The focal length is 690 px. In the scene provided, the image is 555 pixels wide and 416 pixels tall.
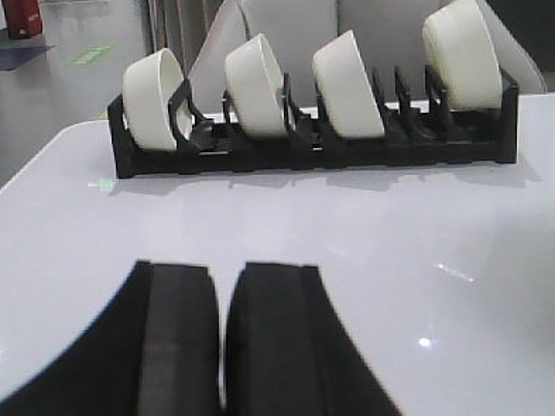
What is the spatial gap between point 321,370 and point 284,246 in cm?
48.1

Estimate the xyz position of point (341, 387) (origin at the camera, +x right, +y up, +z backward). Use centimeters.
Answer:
(0.8, -2.2, -8.7)

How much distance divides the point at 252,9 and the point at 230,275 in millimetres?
599

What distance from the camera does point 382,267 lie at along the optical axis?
1.742ft

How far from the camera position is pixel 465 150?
69.5 cm

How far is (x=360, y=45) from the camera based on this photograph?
3.399 feet

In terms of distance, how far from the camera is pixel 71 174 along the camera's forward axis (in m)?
0.75

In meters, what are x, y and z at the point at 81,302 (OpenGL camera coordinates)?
(-0.145, -0.070, -0.508)

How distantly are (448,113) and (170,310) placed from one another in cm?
66.3

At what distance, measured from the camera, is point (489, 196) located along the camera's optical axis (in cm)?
63.2

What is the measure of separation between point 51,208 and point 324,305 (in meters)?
0.61

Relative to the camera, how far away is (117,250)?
0.58m

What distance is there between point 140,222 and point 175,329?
544mm

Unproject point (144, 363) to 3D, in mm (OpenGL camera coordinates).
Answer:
(-17, -19, -87)

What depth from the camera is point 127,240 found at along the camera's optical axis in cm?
59.7

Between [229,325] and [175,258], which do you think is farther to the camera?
[175,258]

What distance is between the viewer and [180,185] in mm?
701

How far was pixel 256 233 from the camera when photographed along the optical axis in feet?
1.95

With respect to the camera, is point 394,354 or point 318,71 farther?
point 318,71

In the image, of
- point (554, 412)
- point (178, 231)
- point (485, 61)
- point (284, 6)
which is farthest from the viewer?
point (284, 6)

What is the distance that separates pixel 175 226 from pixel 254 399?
53.8 cm

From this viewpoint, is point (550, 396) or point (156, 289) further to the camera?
point (550, 396)

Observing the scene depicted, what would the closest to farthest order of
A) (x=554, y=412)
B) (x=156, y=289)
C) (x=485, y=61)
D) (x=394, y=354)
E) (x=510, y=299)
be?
(x=156, y=289) → (x=554, y=412) → (x=394, y=354) → (x=510, y=299) → (x=485, y=61)
